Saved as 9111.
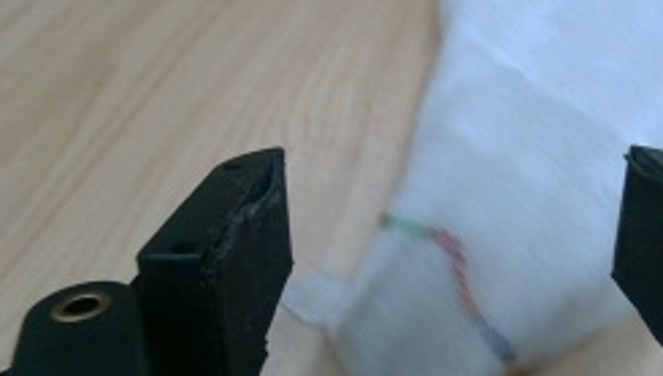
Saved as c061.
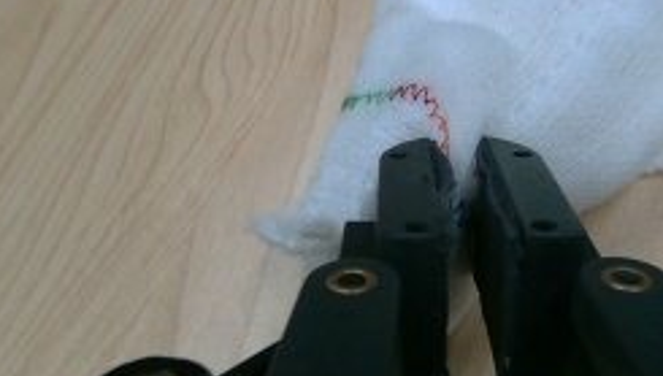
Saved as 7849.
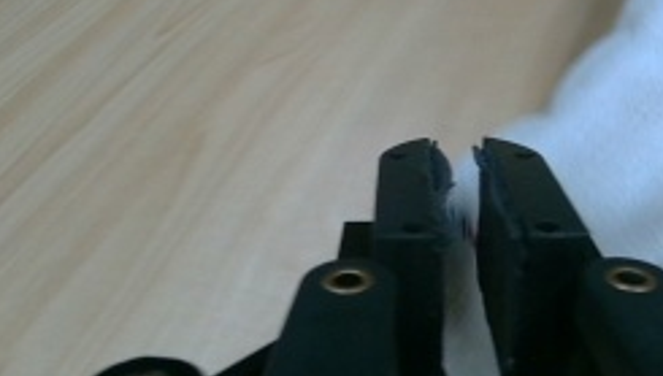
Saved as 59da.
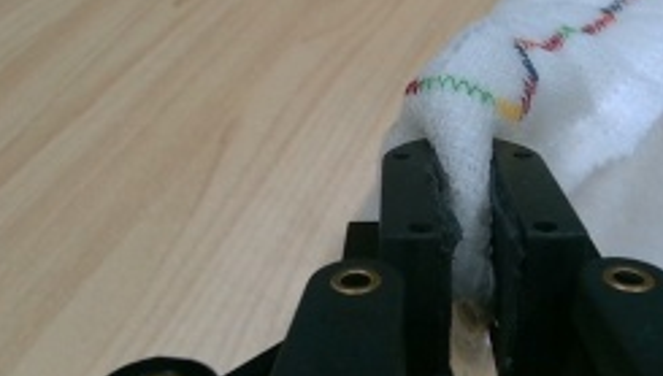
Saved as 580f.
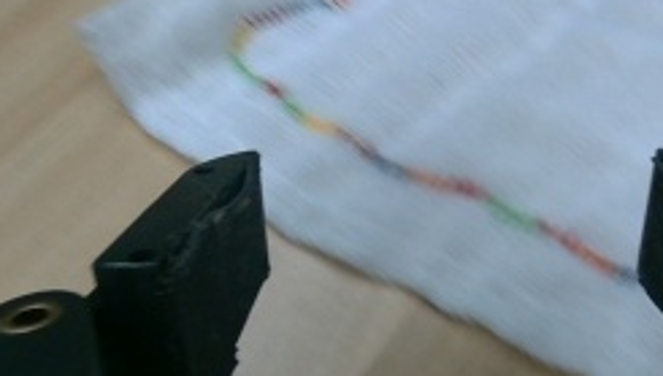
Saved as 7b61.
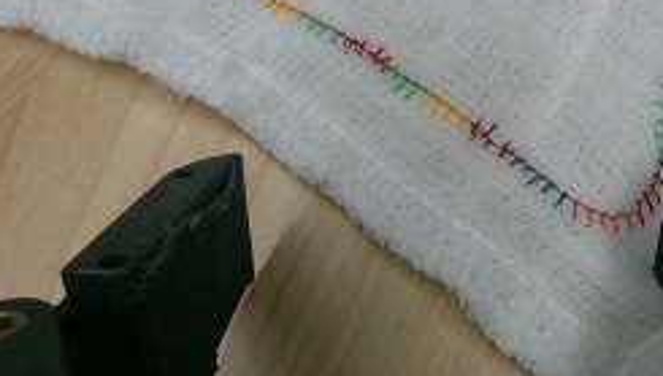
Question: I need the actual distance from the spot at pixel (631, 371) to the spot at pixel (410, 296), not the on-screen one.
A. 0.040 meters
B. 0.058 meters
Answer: A

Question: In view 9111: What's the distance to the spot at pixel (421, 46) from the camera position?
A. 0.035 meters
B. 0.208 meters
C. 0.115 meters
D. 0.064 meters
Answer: B

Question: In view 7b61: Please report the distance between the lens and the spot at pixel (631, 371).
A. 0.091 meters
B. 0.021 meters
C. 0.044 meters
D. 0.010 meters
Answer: A

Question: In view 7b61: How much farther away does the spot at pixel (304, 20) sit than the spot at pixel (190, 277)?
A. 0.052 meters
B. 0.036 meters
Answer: A

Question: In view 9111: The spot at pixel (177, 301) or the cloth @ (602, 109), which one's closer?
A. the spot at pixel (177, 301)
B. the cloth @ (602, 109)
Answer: A

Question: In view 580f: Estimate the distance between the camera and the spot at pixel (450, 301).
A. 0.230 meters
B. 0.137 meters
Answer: B

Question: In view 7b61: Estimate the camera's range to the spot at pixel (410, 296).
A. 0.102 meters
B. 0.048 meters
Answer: A

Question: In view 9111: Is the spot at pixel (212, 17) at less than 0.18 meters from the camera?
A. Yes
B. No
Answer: B

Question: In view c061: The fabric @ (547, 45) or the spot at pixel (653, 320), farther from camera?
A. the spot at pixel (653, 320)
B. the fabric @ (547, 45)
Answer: B

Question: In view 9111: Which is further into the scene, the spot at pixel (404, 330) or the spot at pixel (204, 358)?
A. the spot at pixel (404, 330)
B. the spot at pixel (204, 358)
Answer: A

